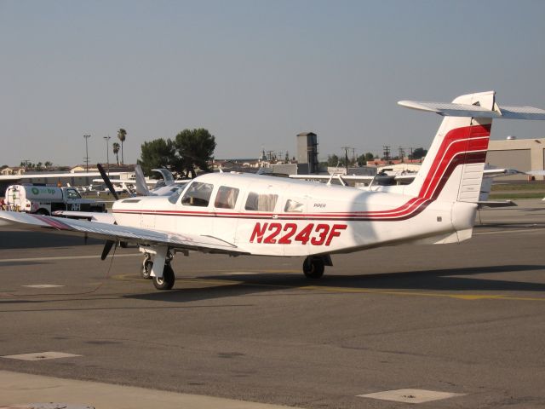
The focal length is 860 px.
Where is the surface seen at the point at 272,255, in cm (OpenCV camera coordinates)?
(1, 102, 1731)

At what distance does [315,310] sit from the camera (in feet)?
47.4

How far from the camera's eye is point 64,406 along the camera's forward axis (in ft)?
24.5

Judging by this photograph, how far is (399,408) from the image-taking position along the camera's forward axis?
759cm

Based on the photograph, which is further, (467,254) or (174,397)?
(467,254)

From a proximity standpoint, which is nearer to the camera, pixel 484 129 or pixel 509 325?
pixel 509 325

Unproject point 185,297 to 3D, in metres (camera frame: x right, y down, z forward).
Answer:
(-1.68, 1.79, 16.52)

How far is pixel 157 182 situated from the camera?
57781 millimetres

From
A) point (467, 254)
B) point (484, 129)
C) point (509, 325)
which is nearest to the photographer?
point (509, 325)

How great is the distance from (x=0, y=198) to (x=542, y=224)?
4367cm

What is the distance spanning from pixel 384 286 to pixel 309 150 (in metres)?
54.8

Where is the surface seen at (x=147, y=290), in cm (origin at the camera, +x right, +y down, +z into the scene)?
(-256, 177, 1761)

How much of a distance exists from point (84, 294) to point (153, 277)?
1.41m

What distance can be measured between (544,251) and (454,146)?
1103cm

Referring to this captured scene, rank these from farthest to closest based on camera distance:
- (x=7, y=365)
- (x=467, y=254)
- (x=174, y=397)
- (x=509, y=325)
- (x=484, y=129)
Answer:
(x=467, y=254) > (x=484, y=129) > (x=509, y=325) > (x=7, y=365) > (x=174, y=397)

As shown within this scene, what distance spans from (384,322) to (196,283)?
6.95 meters

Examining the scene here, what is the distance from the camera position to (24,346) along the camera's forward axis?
11289mm

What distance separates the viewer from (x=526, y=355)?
33.3 feet

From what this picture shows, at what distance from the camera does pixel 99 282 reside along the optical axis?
19.3 m

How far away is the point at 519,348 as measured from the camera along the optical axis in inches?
418

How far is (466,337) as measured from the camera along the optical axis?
1151 centimetres

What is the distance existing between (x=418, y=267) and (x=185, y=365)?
43.3 ft

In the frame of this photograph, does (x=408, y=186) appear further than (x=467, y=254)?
No
